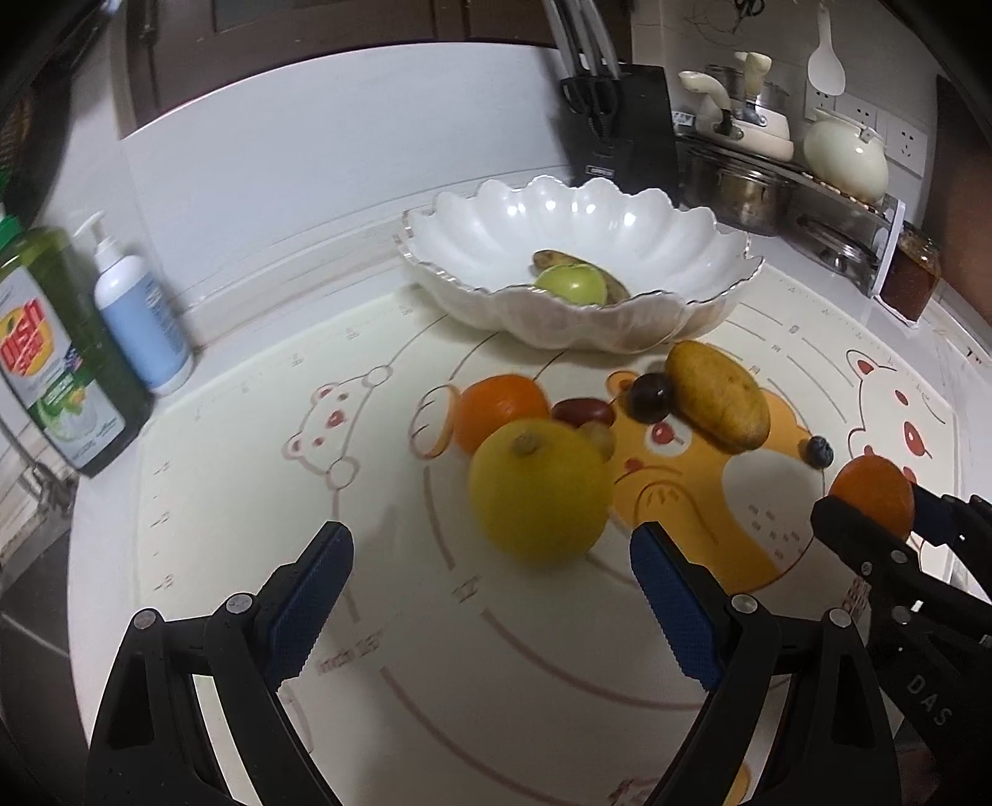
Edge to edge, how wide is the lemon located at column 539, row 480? The width of the lemon located at column 539, row 480 is 4.9 centimeters.
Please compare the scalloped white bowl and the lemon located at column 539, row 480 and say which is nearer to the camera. Comparing the scalloped white bowl and the lemon located at column 539, row 480, the smaller distance from the camera belongs to the lemon.
